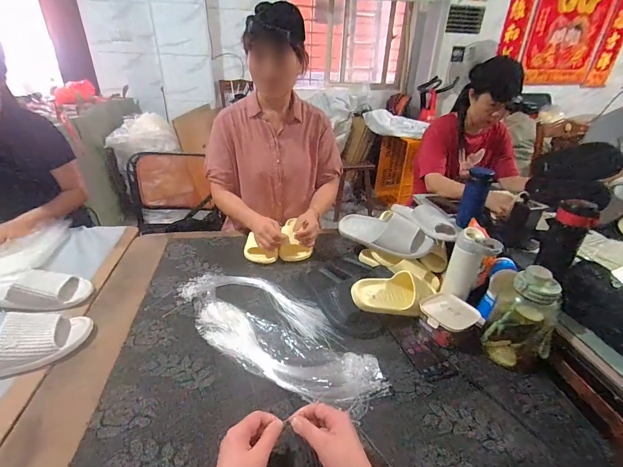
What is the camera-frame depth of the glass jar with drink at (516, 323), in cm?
64.8
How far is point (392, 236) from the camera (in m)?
0.911
